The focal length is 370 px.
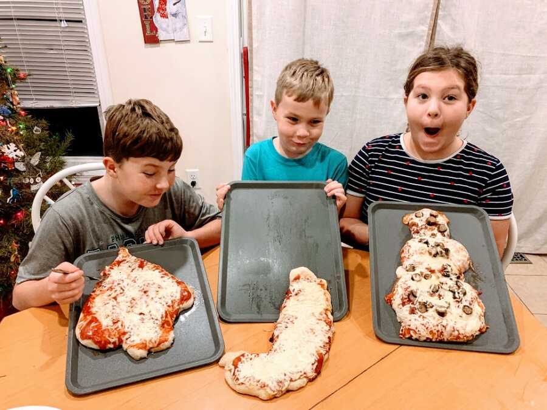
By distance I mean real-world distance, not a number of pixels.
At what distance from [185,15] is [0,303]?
1976 millimetres

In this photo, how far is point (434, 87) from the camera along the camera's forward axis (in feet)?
3.76

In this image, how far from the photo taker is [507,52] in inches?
82.3

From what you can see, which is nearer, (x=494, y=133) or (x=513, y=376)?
(x=513, y=376)

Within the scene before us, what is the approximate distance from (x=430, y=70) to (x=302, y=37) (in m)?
1.05

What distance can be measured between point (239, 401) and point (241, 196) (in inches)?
23.8

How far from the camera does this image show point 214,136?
8.42 ft

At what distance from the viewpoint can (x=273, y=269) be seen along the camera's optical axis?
1.07 meters

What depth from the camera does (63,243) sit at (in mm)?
1106

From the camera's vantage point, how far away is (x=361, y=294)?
3.58 feet

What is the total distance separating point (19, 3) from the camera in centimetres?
222

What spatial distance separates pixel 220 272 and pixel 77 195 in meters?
0.52

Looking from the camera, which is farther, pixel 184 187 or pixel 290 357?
pixel 184 187

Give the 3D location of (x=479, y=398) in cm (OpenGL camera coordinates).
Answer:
(44, -42, -80)

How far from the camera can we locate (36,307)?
101cm

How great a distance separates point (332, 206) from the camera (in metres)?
1.17

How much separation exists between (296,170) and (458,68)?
63 cm

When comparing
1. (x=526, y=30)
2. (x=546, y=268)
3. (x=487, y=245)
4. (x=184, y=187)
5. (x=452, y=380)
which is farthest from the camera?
(x=546, y=268)

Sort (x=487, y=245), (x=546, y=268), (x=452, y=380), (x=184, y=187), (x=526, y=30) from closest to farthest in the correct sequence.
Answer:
1. (x=452, y=380)
2. (x=487, y=245)
3. (x=184, y=187)
4. (x=526, y=30)
5. (x=546, y=268)

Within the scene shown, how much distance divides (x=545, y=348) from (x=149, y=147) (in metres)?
1.14

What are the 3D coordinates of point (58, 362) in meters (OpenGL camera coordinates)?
(-0.50, -0.37, -0.86)

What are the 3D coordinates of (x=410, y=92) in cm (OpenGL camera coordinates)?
(46, 38, -124)

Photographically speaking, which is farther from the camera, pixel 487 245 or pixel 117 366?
pixel 487 245
